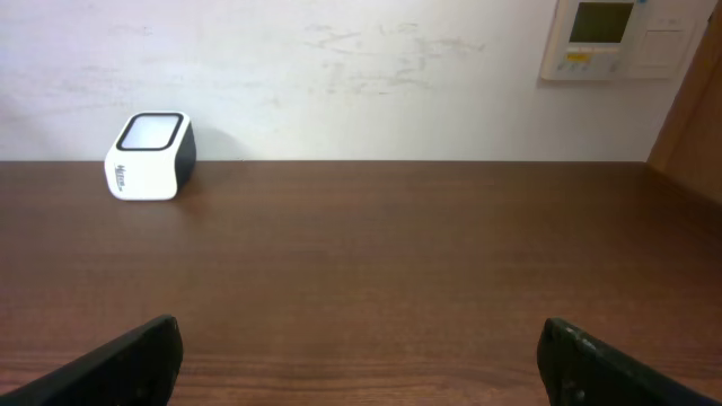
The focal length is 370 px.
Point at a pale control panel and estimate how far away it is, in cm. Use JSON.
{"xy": [605, 41], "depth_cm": 56.9}
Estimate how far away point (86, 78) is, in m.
0.553
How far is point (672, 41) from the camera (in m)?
0.576
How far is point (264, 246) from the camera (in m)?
0.412
